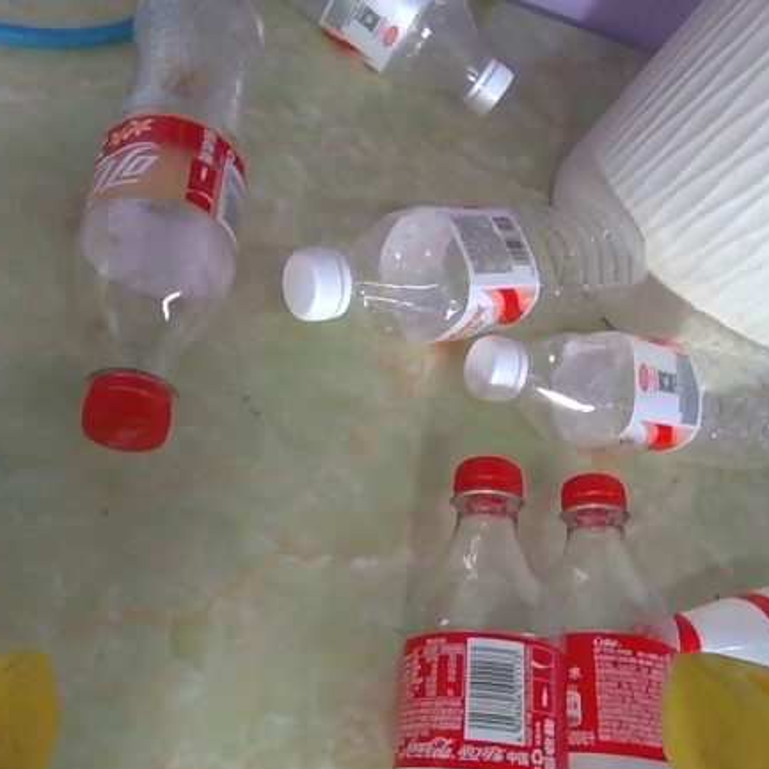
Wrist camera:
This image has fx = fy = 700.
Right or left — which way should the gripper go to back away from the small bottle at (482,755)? left
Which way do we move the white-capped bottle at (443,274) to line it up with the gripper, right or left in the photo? left
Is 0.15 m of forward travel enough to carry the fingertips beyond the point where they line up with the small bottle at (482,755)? yes
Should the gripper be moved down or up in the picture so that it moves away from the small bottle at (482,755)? up
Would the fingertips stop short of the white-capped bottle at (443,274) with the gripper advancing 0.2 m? yes
